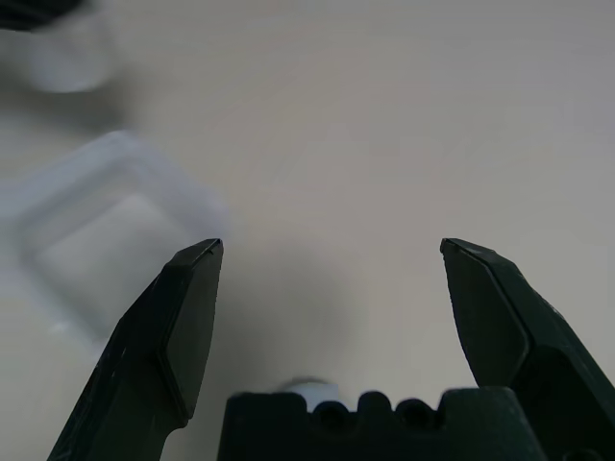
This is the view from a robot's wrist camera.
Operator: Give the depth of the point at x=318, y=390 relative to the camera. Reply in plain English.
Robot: The depth is 169 millimeters.
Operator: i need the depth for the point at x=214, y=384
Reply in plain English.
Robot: Roughly 169 millimeters.
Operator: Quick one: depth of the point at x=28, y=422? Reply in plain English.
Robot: It's 153 millimeters away.
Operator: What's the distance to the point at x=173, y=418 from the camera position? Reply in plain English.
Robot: The point at x=173, y=418 sits about 82 millimeters away.
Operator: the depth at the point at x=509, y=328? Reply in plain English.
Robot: Around 81 millimeters.
